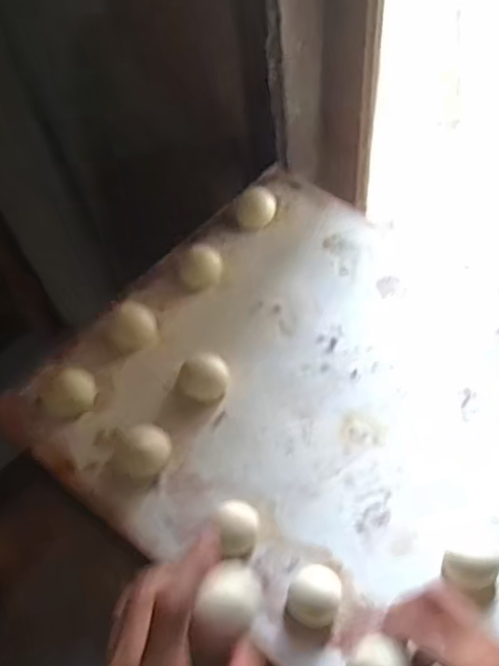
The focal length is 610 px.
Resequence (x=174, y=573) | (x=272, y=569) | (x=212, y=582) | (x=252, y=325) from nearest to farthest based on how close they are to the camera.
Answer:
(x=174, y=573) → (x=212, y=582) → (x=272, y=569) → (x=252, y=325)

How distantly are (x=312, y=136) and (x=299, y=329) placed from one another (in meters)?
0.278

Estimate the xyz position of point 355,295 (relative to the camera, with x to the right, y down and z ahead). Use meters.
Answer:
(0.111, -0.033, 0.640)

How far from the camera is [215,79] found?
807mm

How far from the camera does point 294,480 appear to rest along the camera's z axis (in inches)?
20.39

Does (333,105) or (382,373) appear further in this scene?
(333,105)

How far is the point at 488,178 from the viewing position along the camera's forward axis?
0.707m

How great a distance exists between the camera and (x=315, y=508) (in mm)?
500

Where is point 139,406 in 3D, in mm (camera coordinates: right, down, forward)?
(-102, 74, 587)

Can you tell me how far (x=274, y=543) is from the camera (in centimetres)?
48.6

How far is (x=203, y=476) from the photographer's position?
0.529 m

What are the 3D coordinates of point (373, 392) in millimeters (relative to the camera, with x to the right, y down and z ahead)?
(117, 58, 563)

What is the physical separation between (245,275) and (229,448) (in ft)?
0.646

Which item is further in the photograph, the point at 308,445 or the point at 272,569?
the point at 308,445

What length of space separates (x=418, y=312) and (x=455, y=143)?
21.5 centimetres

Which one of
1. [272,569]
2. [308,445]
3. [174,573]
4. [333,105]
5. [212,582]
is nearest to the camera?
[174,573]

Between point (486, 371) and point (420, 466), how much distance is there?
4.93 inches

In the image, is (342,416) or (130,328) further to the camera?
(130,328)

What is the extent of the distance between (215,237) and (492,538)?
0.430m

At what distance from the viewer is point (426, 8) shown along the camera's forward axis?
2.202 feet

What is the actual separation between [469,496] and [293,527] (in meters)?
0.154

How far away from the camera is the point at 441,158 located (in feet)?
2.420

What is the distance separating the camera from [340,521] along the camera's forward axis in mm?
489
